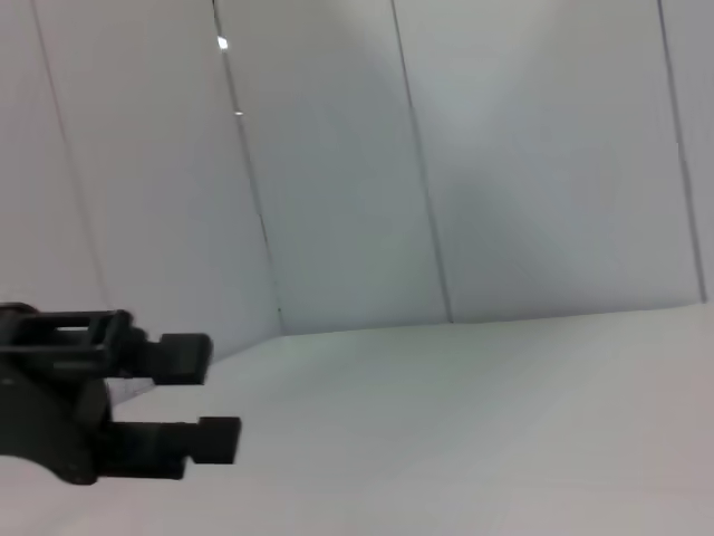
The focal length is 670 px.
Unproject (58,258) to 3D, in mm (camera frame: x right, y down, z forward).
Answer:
(-452, -18, 1011)

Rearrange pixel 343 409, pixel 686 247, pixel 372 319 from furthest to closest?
pixel 372 319
pixel 686 247
pixel 343 409

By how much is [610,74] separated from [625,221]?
20.9cm

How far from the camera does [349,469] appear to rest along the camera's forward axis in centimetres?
60.7

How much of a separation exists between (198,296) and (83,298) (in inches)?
8.78

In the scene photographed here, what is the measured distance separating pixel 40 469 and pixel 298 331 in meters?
0.63

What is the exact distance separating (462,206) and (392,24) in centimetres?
31.9

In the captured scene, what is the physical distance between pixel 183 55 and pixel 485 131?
57.3 centimetres

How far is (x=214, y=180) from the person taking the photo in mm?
1273

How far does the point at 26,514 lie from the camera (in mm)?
653

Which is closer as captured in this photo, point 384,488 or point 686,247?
point 384,488

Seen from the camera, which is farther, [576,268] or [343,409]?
[576,268]

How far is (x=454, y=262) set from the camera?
114.0cm

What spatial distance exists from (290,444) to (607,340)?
438mm

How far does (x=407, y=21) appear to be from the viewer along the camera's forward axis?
1098 millimetres

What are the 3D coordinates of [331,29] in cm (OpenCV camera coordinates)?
(-5.5, -41.7, 117.6)

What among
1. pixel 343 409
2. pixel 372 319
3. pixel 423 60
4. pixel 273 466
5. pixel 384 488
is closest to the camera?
pixel 384 488

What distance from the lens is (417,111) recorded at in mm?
1120

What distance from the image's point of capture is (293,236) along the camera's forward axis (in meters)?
1.32

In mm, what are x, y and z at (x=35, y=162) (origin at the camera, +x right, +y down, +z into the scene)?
(-478, -157, 993)

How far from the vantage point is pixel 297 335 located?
1354 millimetres

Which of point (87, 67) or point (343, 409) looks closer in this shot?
point (343, 409)

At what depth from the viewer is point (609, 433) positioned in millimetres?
578
